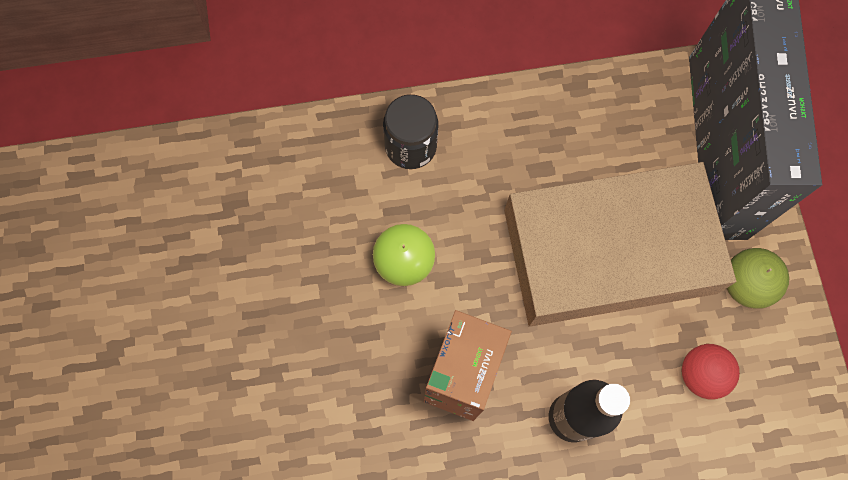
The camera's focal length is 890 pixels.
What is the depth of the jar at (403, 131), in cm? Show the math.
True span ~ 6.5 cm
Endpoints: (384, 131), (437, 131)
Span in pixels = 437 - 384 = 53 px
Distance = focal length * true span / span in pixels = 890 * 6.5 / 53 = 109.2 cm
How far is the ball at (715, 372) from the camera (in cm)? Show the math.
True span ~ 6.5 cm
Endpoints: (682, 372), (739, 372)
Span in pixels = 739 - 682 = 57 px
Distance = focal length * true span / span in pixels = 890 * 6.5 / 57 = 101.5 cm
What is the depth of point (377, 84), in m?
2.226
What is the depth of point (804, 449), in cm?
108.0
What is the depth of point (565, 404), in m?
0.969
